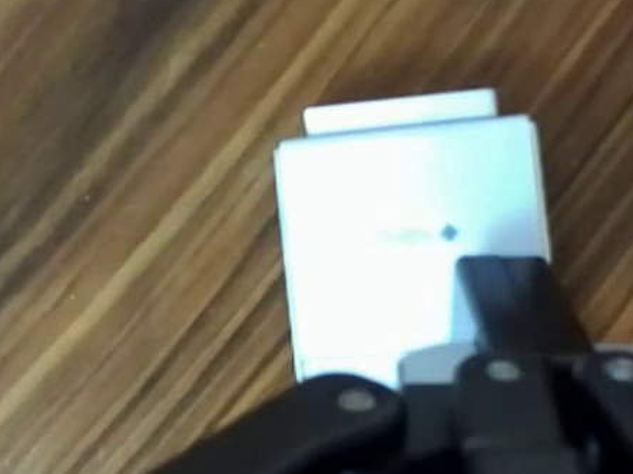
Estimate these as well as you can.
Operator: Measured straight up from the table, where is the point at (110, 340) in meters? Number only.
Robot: 0.000
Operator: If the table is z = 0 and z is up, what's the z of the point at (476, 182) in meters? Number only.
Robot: 0.015
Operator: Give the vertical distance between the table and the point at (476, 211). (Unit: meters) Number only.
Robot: 0.015
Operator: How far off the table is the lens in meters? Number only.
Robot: 0.192
